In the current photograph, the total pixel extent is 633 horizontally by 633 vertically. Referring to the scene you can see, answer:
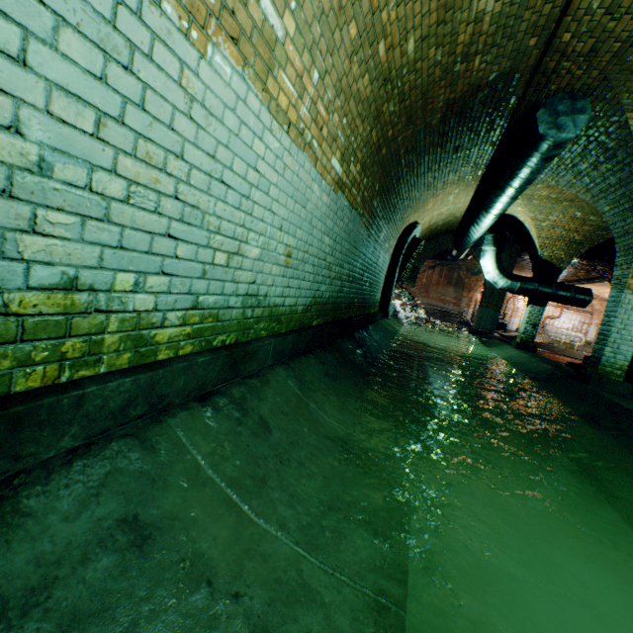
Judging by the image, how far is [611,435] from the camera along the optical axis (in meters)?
4.00

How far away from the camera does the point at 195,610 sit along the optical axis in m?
1.03

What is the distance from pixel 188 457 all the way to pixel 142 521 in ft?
1.13

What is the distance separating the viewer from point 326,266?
13.1 feet

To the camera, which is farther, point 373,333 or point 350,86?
point 373,333

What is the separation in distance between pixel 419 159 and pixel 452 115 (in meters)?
1.00

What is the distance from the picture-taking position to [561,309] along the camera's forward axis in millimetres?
26797

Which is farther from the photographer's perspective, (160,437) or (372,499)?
(372,499)

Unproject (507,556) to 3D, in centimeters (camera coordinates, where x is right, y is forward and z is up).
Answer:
(112, 185, -140)

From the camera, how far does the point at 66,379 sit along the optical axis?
4.12ft

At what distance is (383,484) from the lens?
2.04 metres

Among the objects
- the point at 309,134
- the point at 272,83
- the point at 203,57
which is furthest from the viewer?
the point at 309,134

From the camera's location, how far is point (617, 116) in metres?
4.77

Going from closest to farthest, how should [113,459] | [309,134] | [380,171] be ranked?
[113,459] → [309,134] → [380,171]

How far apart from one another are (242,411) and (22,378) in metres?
1.14

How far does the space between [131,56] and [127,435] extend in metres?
1.49

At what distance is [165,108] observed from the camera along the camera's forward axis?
1.34 meters

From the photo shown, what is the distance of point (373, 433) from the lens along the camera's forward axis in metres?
2.70

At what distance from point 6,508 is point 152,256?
102 cm

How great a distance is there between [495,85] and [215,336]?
5622 mm

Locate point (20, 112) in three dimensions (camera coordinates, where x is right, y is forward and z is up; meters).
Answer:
(-0.86, 0.92, 0.59)

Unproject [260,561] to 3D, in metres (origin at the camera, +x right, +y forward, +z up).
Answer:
(-0.22, 1.27, -0.98)

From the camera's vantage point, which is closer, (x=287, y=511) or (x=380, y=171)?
(x=287, y=511)
